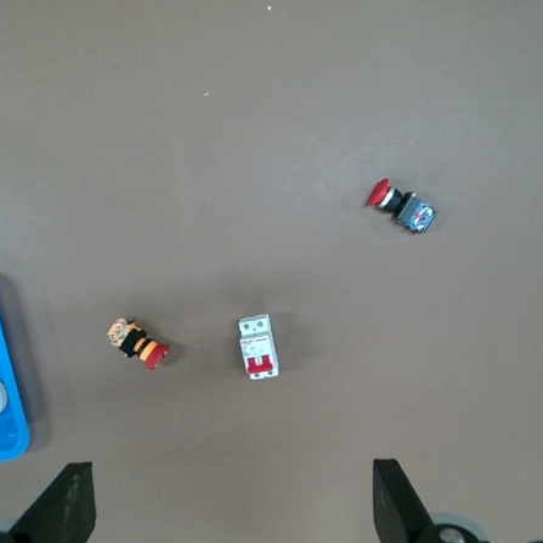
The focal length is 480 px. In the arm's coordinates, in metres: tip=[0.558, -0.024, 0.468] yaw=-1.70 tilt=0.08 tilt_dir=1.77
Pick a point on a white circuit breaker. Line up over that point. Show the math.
White circuit breaker: pixel (258, 348)
Going straight down, the gripper lands at: (281, 290)
Offset right in the image ≈ -0.026 m
Offset up in the image ≈ -0.063 m
Image right, in the arm's axes = (cos(yaw), sin(yaw)) = (cos(-1.70), sin(-1.70)) = (-0.129, -0.992)
Image up, in the arm's axes = (-sin(yaw), cos(yaw)) = (0.992, -0.129)
Move = offset right * image right + offset up * image up = -0.026 * (-0.129, -0.992) + (-0.063) * (0.992, -0.129) = (-0.059, 0.034) m
Goal = tip + move = (0.558, -0.024) + (-0.059, 0.034) = (0.499, 0.010) m
Distance to move = sqrt((-0.059)^2 + 0.034^2) = 0.068 m
Already lined up (within 0.02 m)? 0.068 >= 0.02, so no
